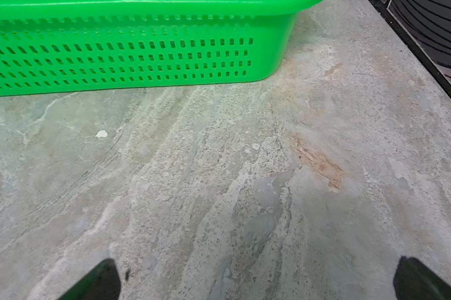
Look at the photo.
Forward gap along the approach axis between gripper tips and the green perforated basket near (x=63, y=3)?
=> about 10.4 cm
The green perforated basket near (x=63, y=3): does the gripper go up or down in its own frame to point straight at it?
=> up
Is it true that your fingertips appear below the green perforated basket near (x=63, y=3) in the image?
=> yes
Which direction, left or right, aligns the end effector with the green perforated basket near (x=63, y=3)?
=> left
